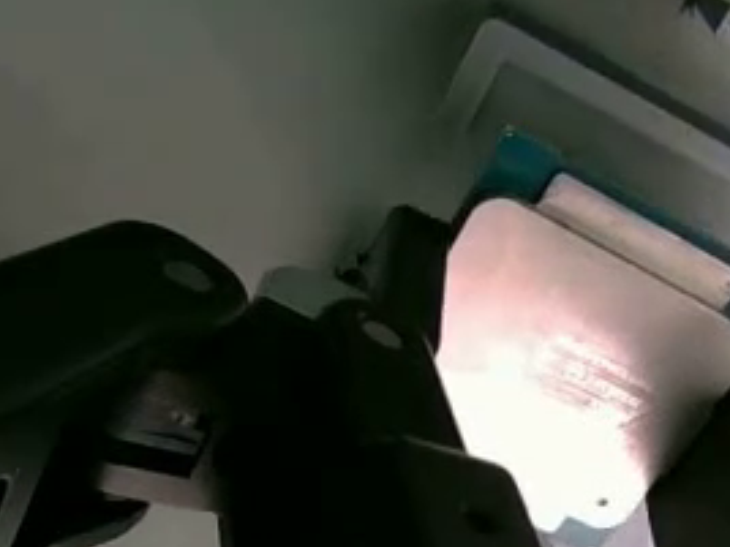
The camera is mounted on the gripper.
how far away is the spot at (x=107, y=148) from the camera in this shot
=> 0.182 meters
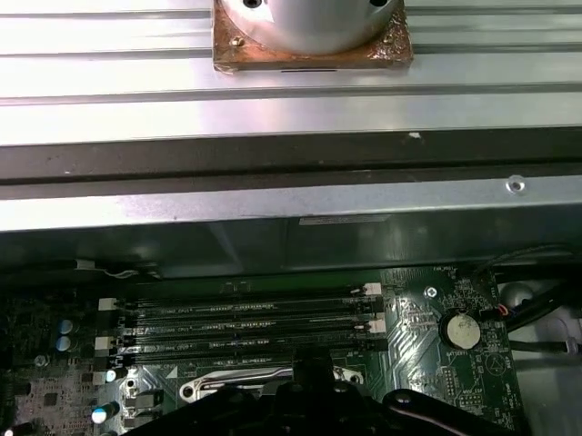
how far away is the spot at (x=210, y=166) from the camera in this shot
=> 0.076 meters
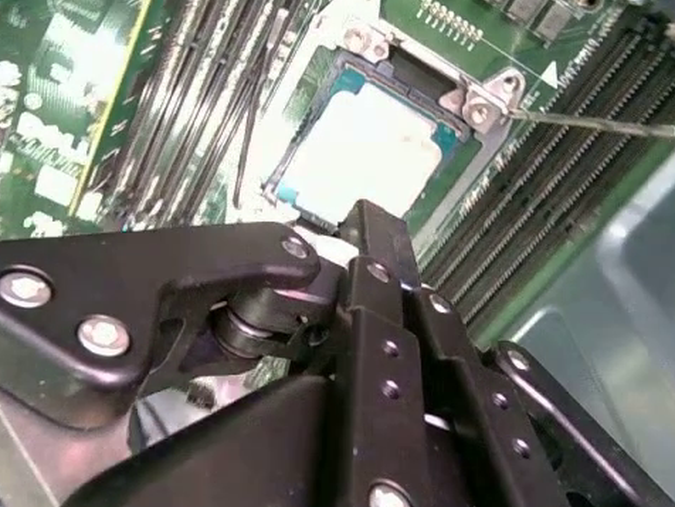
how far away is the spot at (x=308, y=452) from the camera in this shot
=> 0.072 meters
